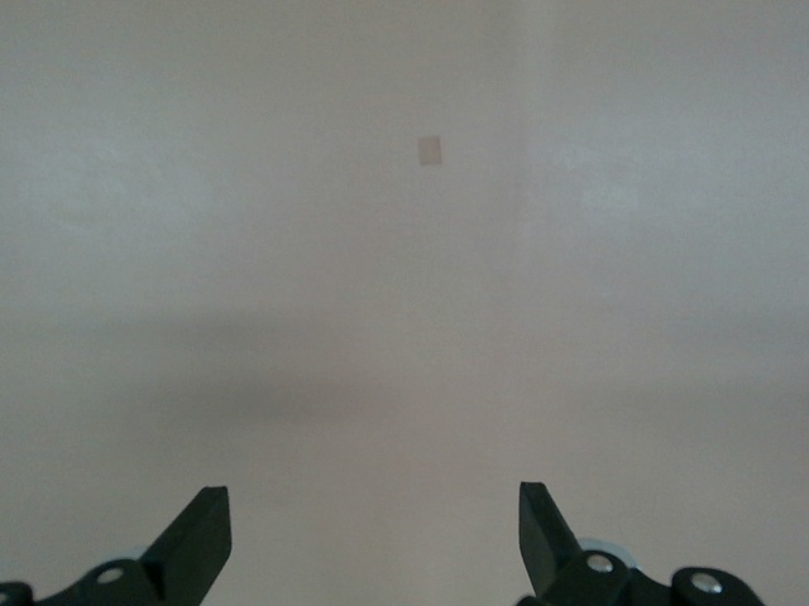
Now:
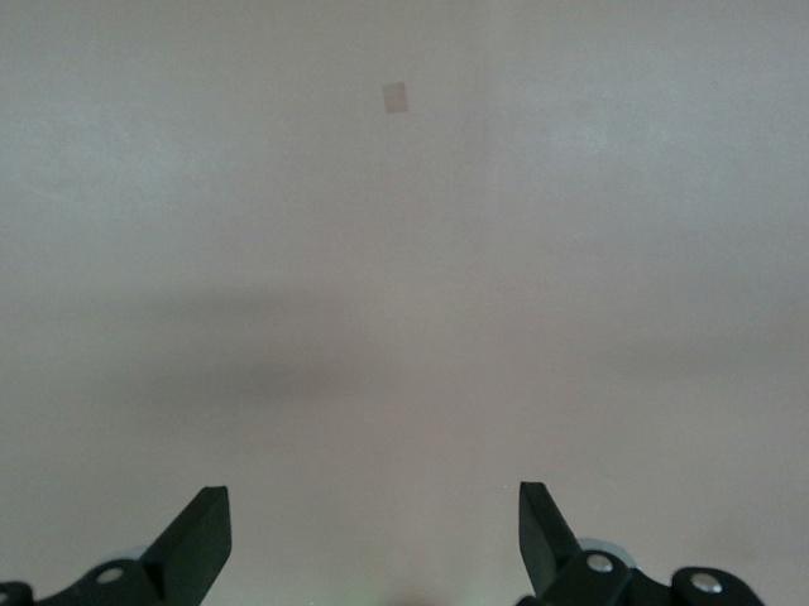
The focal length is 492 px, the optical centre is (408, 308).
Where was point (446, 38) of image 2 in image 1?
[483, 96]
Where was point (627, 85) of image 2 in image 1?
[659, 150]
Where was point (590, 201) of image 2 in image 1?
[619, 261]
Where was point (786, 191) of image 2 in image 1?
out of view
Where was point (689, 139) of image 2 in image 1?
[719, 205]
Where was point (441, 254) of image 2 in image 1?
[467, 307]
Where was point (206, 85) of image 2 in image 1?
[242, 129]
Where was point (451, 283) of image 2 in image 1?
[476, 336]
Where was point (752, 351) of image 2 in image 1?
[780, 420]
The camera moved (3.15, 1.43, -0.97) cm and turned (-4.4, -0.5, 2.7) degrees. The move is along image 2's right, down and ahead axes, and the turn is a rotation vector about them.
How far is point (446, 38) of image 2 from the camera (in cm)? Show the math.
Same point in image 1: (483, 96)
Lens distortion: small
With the camera's turn undone = (483, 96) rotated by (4.4, 0.5, -2.7) degrees = (479, 46)
Disparity in x = 479 - 446 = 33 px
Pixels from centre = 479 - 408 = 71 px
Depth = (focal length × move right - pixels from centre × move ahead) / disparity = (492 × 3.15 - 71 × (-0.97)) / 33 = (1549.8 - (-68.87)) / 33 = 1618.67 / 33 = 49.1 cm
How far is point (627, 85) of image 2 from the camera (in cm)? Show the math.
Same point in image 1: (659, 150)
Lens distortion: small
With the camera's turn undone = (659, 150) rotated by (4.4, 0.5, -2.7) degrees = (663, 94)
Disparity in x = 663 - 627 = 36 px
Pixels from centre = 663 - 408 = 255 px
Depth = (focal length × move right - pixels from centre × move ahead) / disparity = (492 × 3.15 - 255 × (-0.97)) / 36 = (1549.8 - (-247.35)) / 36 = 1797.15 / 36 = 49.9 cm
